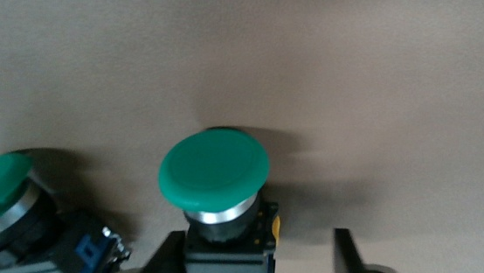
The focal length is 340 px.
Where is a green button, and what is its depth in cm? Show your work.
Pixel: (216, 168)
Edges: (163, 195), (261, 146)
Size in pixels = sqrt((261 - 163)^2 + (195 - 146)^2) = 110 px
Actual size: about 3.8 cm
Distance from the camera = focal length * actual size / size in pixels = 340 * 3.8 / 110 = 11.7 cm
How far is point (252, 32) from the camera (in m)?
0.113
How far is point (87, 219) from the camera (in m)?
0.158
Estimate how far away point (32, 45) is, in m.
0.118
